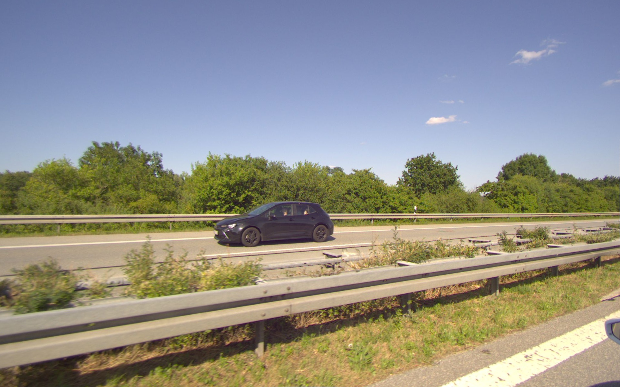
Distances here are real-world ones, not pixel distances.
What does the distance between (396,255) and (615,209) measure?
54.5 metres

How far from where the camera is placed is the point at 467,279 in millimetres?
4229

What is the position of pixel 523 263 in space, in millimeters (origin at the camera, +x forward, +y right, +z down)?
(4909, 3265, 1013)

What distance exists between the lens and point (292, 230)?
11.0m

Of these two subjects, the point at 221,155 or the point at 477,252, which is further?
the point at 221,155

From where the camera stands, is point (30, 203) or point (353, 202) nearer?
point (30, 203)

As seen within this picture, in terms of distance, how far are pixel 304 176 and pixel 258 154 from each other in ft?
13.7

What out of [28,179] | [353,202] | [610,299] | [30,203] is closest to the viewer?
[610,299]

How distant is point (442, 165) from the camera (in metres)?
44.8

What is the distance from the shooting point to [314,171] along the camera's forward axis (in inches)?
906

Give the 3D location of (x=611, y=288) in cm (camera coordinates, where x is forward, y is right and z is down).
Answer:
(537, 506, 151)

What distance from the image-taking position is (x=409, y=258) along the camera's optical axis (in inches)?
167

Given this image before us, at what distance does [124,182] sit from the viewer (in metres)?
19.3

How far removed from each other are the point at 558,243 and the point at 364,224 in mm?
7135

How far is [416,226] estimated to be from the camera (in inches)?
689

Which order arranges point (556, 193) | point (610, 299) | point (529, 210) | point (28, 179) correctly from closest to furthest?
point (610, 299) < point (28, 179) < point (529, 210) < point (556, 193)

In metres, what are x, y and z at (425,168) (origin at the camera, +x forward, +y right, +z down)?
(45.71, 16.29, -3.75)

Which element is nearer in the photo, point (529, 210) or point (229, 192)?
point (229, 192)

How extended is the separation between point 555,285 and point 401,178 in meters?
45.0

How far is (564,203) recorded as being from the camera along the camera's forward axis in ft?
130

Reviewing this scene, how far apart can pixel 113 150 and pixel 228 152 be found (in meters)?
12.0

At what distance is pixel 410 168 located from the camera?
50500mm

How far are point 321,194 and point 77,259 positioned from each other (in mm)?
16267
